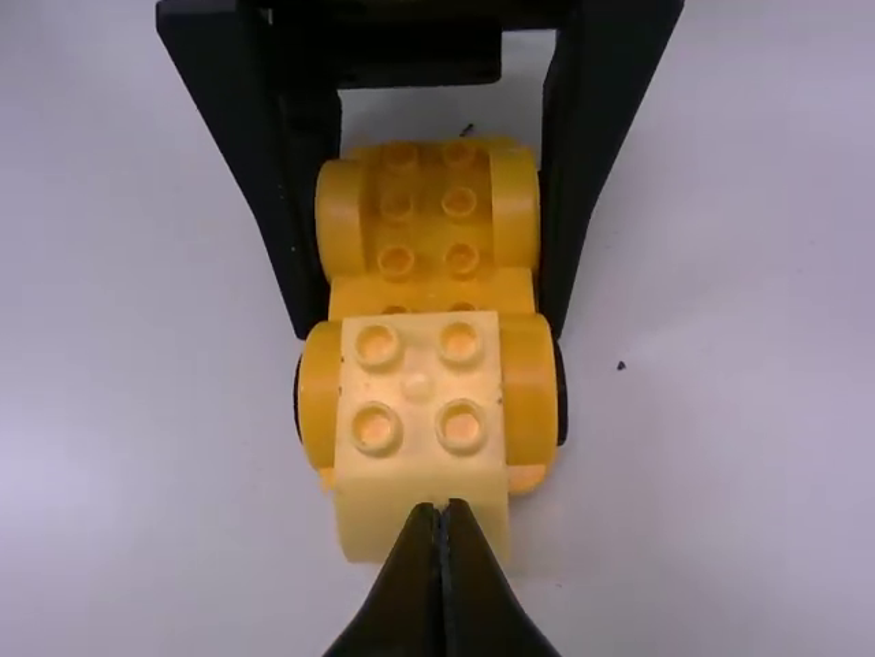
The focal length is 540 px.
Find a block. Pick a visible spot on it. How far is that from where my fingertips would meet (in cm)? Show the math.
Where the fingertips would meet: at (443, 531), depth: about 9.5 cm
Block: at (420, 414), depth: about 10.0 cm
Ahead = object depth - fingertip depth = 10.0 - 9.5 = 0.5 cm
Right of the fingertips: about -0.4 cm
Down from the fingertips: about -2.0 cm
Straight-line distance = sqrt(ahead^2 + right^2 + down^2) = sqrt(0.5^2 + (-0.4)^2 + (-2.0)^2) = 2.1 cm
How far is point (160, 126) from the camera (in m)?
0.194
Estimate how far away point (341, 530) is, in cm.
10.0
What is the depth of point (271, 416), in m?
0.147
